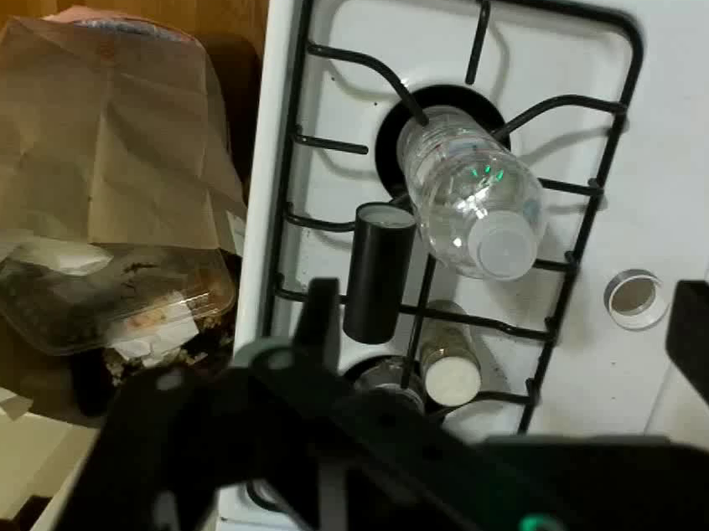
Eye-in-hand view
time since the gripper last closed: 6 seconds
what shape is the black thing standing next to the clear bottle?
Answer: cylinder
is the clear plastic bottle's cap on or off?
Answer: the cap is on
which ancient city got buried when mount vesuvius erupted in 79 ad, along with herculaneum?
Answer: pompeii was buried in that eruption.
Check whether the black cylinder at pixel <379, 272> measures more than 70 mm from side to side.
Answer: no
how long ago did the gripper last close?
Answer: it last closed 6 seconds ago.
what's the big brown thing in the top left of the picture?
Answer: it's a crumpled brown paper bag.
